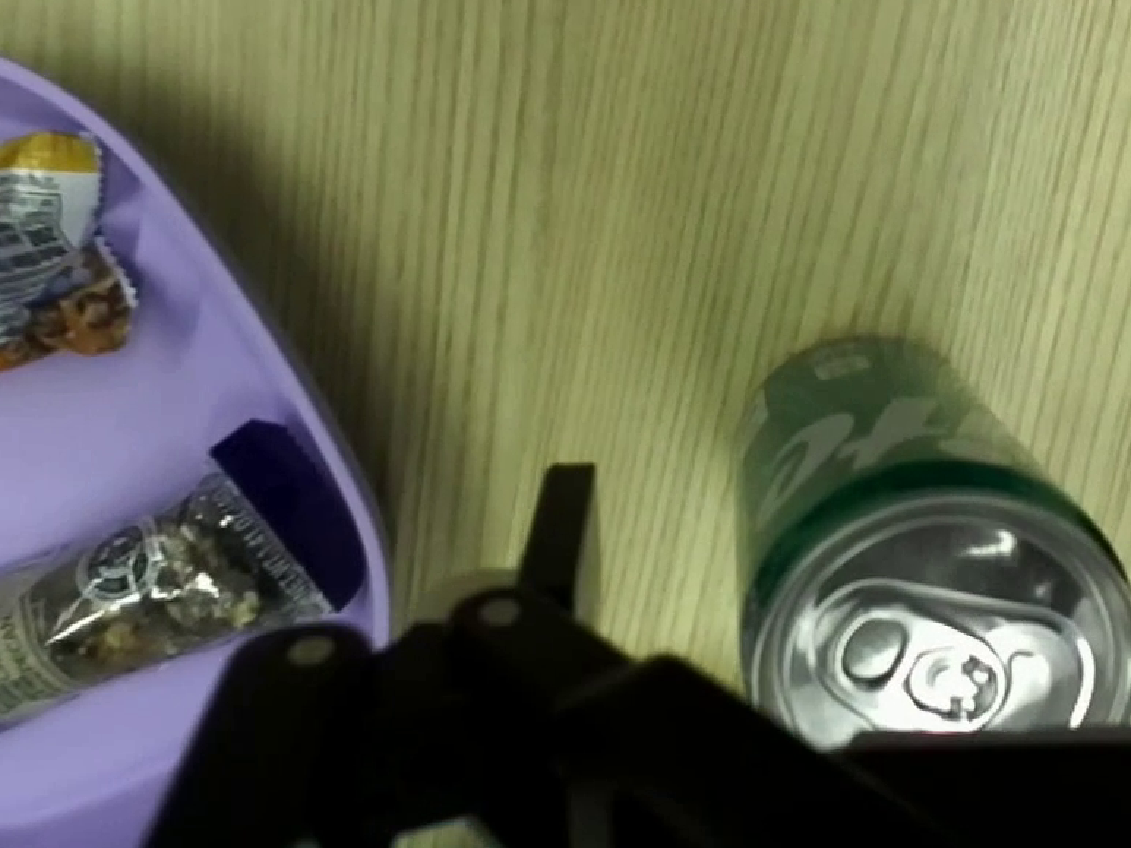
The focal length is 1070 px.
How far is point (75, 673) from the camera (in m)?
0.231
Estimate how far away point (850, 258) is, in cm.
23.7
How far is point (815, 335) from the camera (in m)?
0.241
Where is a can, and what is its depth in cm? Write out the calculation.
Position in the image: (940, 608)
Edges: (742, 552), (1091, 521)
Span in pixels = √((1091 − 742)² + (552 − 521)²) = 350 px
Physical span ≈ 5.0 cm
Depth = focal length × physical span ÷ span in pixels = 1070 × 5.0 ÷ 350 = 15.3 cm
